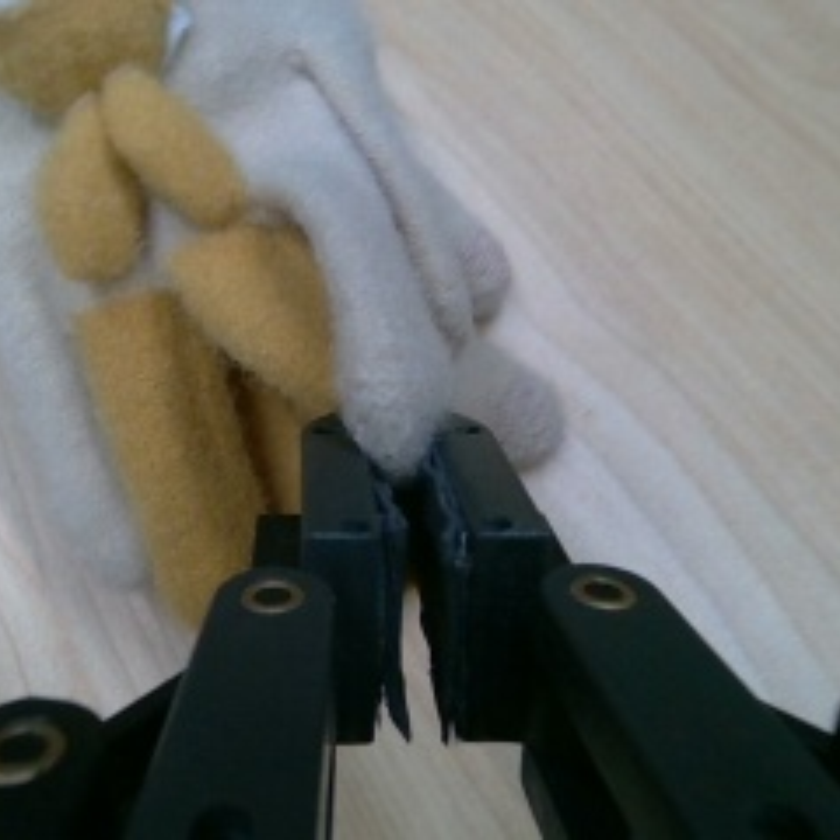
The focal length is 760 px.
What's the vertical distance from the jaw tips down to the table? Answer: Approx. 0.049 m.
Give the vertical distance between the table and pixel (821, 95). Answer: Approx. 0.000 m.
